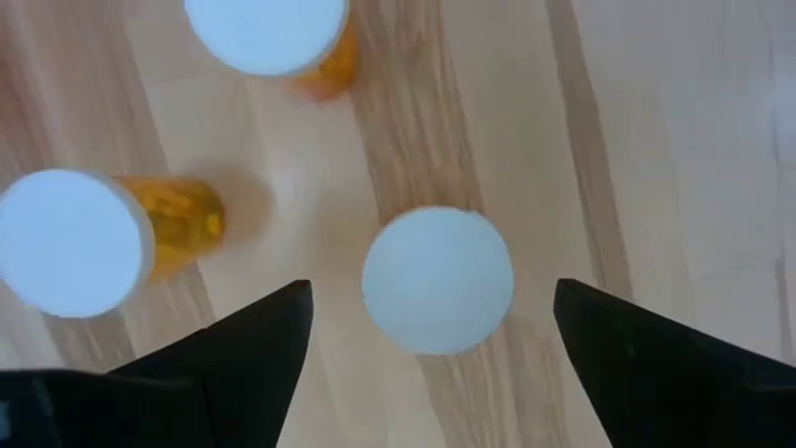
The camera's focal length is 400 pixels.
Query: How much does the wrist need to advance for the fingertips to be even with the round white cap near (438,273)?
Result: 10 millimetres.
